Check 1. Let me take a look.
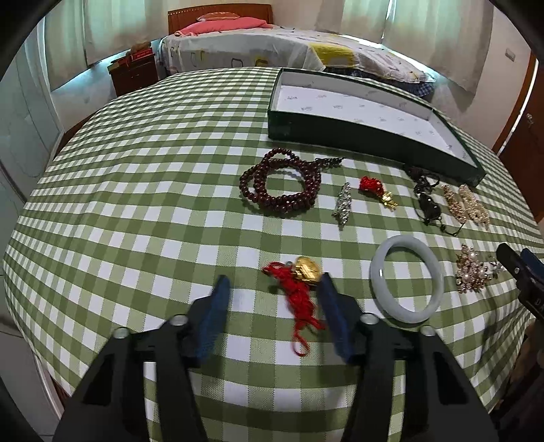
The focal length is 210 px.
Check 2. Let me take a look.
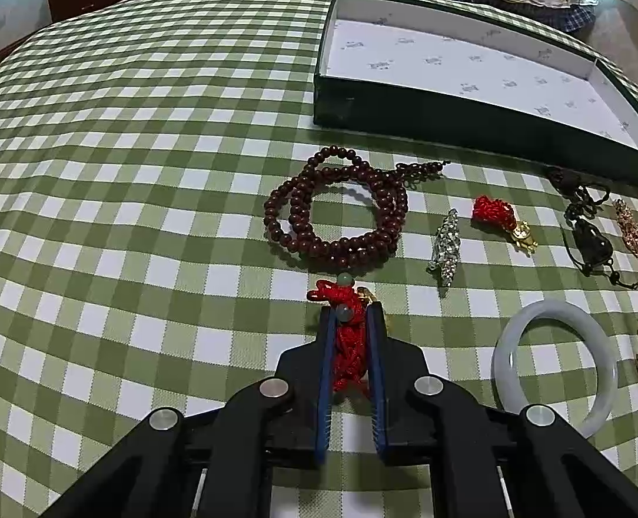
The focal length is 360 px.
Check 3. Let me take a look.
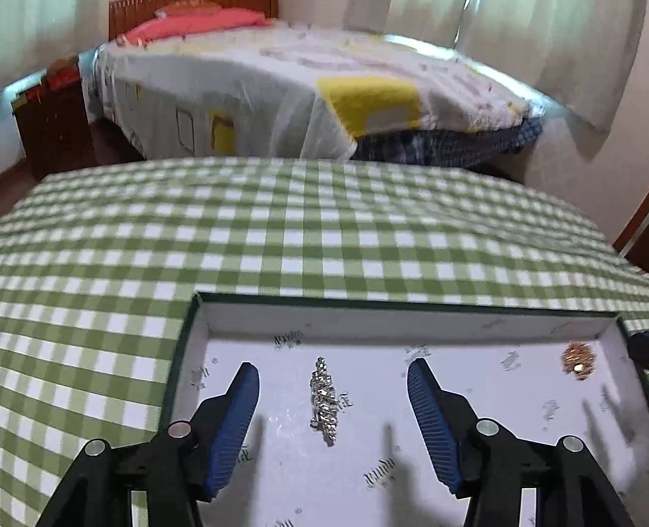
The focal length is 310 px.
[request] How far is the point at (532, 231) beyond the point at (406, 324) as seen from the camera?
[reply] about 6.5 inches
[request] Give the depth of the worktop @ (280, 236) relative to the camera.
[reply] about 9.3 inches
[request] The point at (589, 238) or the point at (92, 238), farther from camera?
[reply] the point at (589, 238)
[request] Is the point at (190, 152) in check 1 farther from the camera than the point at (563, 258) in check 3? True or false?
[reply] false
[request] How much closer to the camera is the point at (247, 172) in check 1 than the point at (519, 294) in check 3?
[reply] 2.1 inches
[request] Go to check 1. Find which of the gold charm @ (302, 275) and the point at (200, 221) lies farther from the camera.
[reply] the point at (200, 221)
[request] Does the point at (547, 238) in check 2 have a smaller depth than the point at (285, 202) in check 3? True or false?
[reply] true
